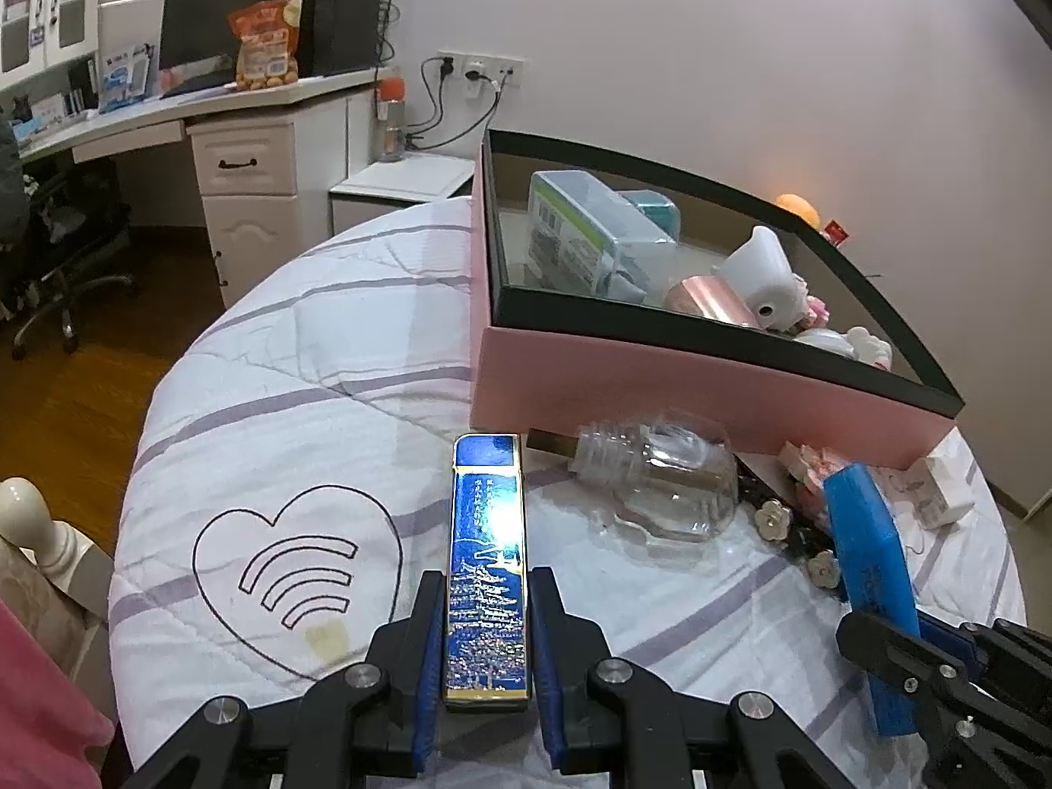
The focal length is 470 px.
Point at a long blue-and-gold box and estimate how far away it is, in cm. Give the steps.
Location: (487, 511)
Endpoints: (448, 572), (527, 572)
Size in the image = 527 − 448 = 79 px
Real size ≈ 1.9 cm
Distance = focal length × real size ÷ size in the image = 470 × 1.9 ÷ 79 = 11.3 cm
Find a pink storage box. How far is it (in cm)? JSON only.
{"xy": [645, 382], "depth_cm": 15.1}
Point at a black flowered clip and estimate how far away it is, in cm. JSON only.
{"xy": [790, 527], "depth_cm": 15.0}
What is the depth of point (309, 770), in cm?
5.3
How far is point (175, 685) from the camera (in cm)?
9.8
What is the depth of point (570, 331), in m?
0.137
